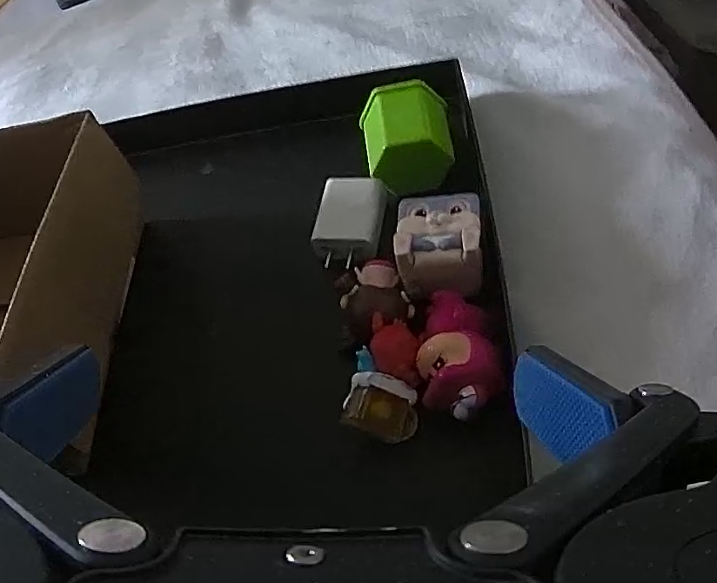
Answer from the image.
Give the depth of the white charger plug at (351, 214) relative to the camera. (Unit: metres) 0.336
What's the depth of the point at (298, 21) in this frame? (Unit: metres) 0.524
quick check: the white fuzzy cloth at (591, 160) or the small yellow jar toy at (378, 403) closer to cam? small yellow jar toy
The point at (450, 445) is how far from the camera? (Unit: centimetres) 26.5
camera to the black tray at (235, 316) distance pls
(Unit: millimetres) 332
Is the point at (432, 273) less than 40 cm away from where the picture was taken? yes
